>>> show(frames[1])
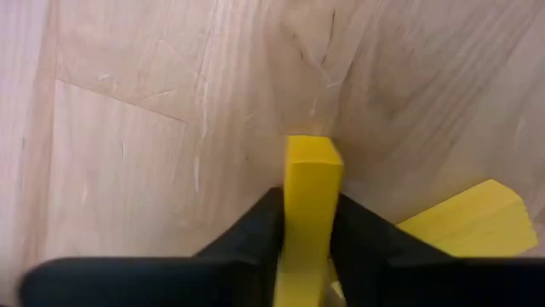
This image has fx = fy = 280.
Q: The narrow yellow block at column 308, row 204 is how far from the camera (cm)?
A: ~7.9 cm
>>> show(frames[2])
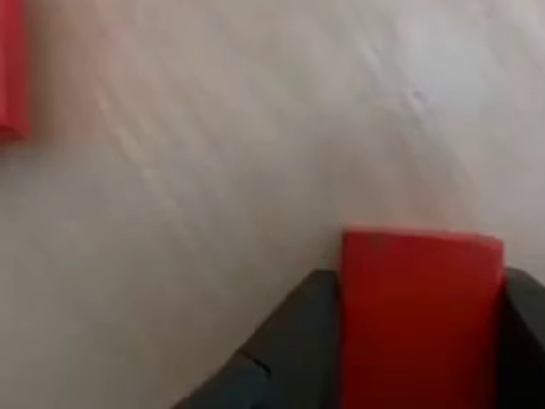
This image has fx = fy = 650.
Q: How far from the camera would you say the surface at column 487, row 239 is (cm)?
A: ~9.4 cm
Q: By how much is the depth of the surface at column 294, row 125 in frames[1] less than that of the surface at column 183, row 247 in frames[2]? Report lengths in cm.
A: 2.2 cm
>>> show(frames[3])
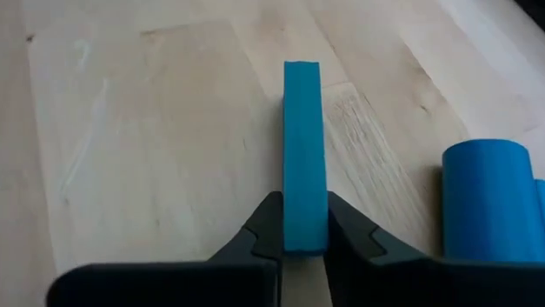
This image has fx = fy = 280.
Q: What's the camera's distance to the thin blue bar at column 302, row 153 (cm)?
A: ~9.7 cm
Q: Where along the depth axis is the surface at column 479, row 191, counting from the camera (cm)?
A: ~10.2 cm
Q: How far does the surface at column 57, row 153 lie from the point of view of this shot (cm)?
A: ~10.8 cm
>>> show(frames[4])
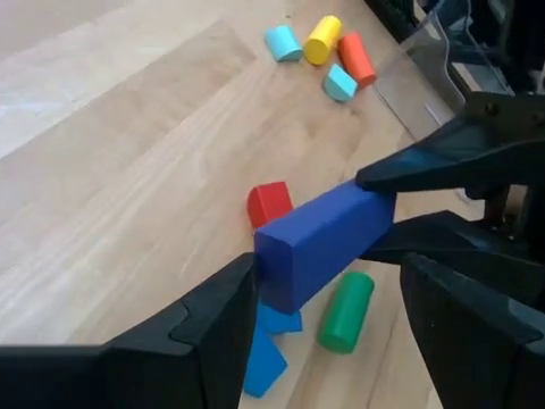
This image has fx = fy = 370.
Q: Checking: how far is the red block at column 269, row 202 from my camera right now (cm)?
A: ~28.2 cm
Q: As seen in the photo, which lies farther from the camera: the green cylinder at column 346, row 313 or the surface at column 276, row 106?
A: The surface at column 276, row 106
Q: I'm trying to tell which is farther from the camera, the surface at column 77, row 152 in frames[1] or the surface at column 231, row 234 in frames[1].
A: The surface at column 77, row 152 in frames[1]
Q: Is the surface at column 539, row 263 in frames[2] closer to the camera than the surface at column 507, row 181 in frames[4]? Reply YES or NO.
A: YES
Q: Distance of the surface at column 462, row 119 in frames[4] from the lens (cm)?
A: ~16.2 cm
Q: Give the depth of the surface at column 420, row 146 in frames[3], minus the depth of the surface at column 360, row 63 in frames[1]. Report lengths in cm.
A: 5.4 cm
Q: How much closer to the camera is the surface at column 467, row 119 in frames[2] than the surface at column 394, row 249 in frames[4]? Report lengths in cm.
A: 4.3 cm
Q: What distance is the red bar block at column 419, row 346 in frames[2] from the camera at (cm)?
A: ~9.3 cm
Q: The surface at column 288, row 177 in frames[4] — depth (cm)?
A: ~33.0 cm
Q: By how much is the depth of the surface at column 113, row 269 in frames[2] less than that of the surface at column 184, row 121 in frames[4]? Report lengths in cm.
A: 17.4 cm
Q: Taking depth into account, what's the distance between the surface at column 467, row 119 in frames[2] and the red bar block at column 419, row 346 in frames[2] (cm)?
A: ~3.8 cm
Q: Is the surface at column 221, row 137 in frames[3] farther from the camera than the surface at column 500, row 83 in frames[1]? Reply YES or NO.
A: YES
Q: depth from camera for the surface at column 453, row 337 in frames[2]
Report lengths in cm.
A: ~9.3 cm
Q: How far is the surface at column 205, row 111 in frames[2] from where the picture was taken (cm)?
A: ~11.1 cm
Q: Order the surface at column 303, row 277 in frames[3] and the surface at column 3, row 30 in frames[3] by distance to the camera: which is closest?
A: The surface at column 303, row 277 in frames[3]
